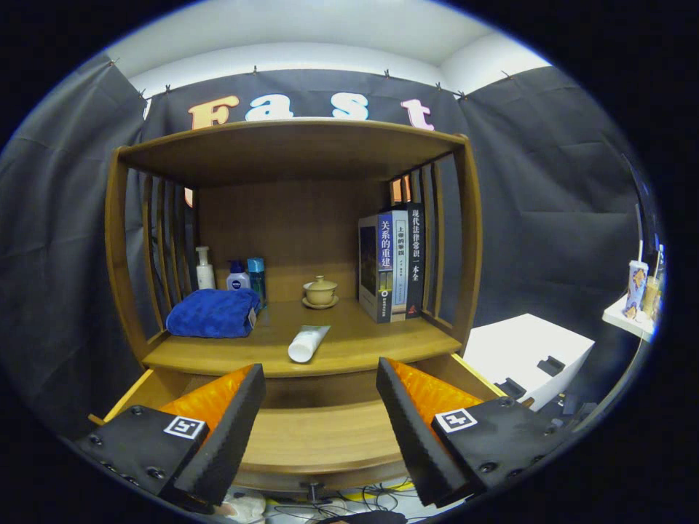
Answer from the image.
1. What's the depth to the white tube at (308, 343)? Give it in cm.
Around 33.2cm.
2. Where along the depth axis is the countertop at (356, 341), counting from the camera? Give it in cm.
I'd say 41.0cm.
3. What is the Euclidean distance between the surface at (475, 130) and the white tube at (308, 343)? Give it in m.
roughly 1.676m
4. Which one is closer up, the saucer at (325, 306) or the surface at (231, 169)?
Should be the surface at (231, 169).
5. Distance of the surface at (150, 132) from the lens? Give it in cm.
Approximately 76.9cm.
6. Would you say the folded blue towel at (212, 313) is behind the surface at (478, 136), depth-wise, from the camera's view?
Nope
